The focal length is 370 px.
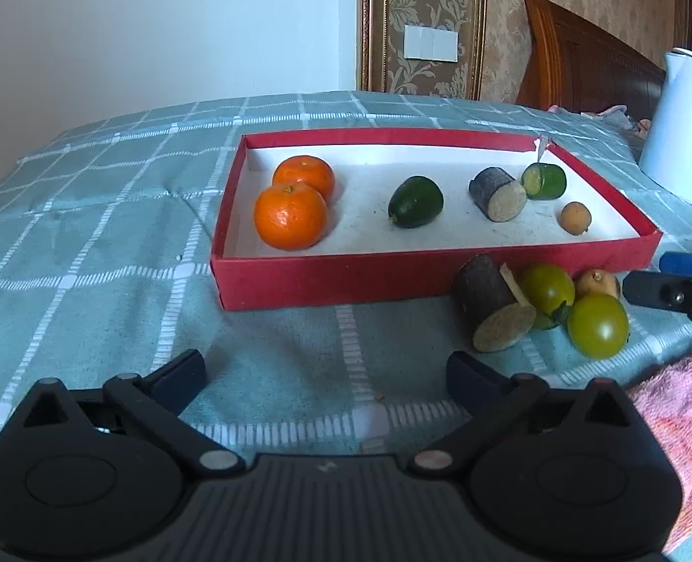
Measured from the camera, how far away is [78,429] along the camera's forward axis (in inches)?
2.30

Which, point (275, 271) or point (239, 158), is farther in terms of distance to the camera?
point (239, 158)

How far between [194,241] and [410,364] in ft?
0.516

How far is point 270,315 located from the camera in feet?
0.589

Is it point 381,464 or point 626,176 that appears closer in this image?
point 381,464

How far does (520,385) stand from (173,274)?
189mm

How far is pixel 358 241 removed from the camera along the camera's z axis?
228 millimetres

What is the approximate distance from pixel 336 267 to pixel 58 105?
84.8 centimetres

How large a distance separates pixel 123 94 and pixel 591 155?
36.28 inches

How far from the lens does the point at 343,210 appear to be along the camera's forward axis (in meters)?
0.256

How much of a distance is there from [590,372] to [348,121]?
40.5 centimetres

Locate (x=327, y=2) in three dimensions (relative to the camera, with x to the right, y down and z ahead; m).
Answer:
(-0.035, -0.664, 0.688)

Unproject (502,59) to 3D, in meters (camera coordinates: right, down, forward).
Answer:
(0.513, -0.701, 0.936)

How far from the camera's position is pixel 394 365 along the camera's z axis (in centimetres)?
15.9

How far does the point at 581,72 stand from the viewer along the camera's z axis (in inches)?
37.67

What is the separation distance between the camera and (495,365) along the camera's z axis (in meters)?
0.160

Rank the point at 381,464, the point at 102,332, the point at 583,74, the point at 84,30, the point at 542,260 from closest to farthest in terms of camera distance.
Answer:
the point at 381,464
the point at 102,332
the point at 542,260
the point at 84,30
the point at 583,74

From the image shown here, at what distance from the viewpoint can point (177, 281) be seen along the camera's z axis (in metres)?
0.196

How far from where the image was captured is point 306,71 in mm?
782

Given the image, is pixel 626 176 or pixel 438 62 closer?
pixel 626 176

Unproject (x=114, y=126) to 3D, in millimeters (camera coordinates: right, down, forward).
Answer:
(-380, -253, 475)

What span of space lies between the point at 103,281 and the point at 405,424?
0.627 feet

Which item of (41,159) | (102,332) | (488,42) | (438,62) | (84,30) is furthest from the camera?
(488,42)
